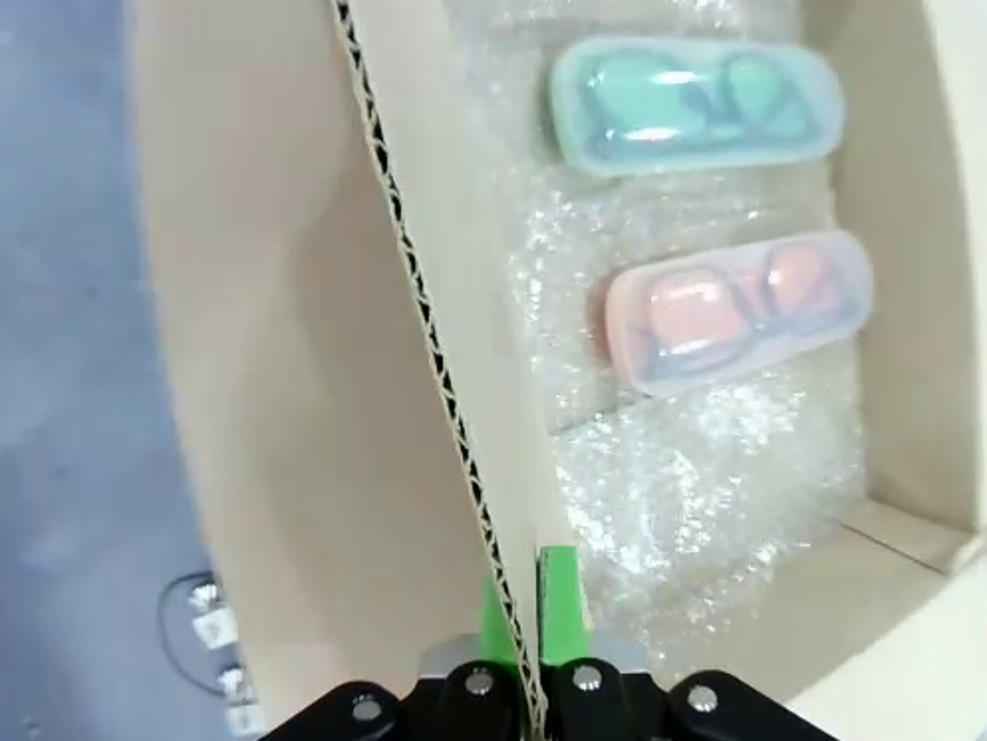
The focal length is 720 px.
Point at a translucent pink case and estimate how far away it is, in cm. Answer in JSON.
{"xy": [725, 312], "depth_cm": 34.0}
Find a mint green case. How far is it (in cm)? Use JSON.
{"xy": [640, 104], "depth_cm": 30.7}
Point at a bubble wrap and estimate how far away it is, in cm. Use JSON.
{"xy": [694, 487], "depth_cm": 36.6}
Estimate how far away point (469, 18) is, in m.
0.294
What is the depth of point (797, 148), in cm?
34.3
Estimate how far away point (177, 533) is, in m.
1.126
